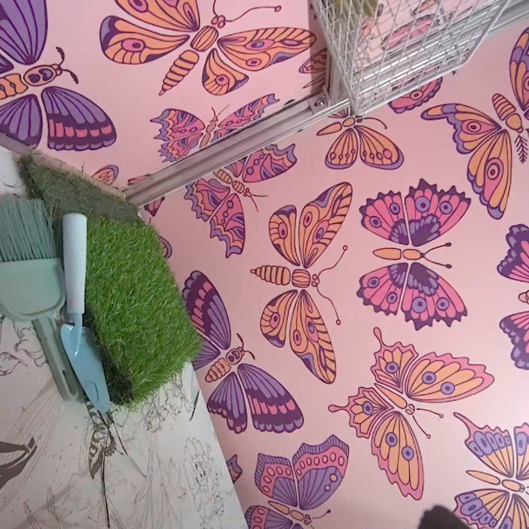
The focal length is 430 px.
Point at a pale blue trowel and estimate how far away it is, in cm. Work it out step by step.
Position in the image: (75, 336)
Opposite edges: (65, 214), (89, 401)
Span in the image = √((89 - 65)² + (401 - 214)²) = 189 px
True span ≈ 18.5 cm
Depth = focal length · true span / span in the image = 430 · 18.5 / 189 = 42.1 cm
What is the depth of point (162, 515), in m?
0.500
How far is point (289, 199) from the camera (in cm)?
79.2
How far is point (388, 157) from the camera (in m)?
0.749
